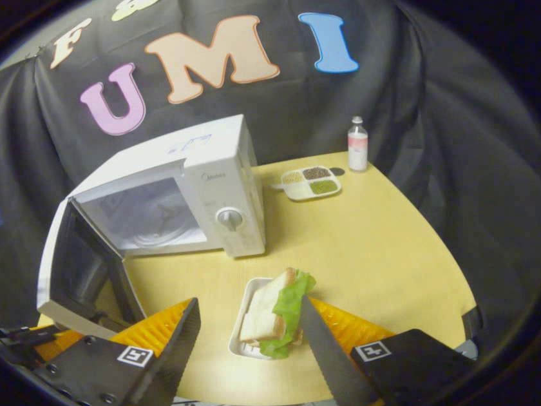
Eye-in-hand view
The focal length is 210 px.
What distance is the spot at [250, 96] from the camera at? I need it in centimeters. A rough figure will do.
56 centimeters
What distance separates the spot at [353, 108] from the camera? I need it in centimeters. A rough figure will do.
59 centimeters
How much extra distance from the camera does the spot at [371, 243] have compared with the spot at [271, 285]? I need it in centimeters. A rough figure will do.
12 centimeters
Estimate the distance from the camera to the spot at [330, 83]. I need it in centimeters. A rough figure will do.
54 centimeters
